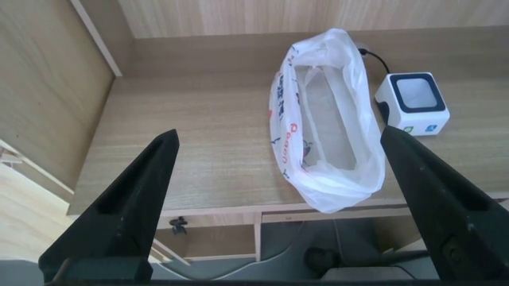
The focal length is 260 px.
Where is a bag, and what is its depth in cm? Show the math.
Position in the image: (329, 154)
Endpoints: (270, 135), (371, 111)
Size in the image = √((371 - 270)² + (135 - 111)²) = 104 px
True size ≈ 17.8 cm
Distance = focal length · true size / size in the image = 260 · 17.8 / 104 = 44.5 cm
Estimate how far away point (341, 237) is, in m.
1.10
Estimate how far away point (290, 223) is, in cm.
113.2
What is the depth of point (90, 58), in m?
0.53
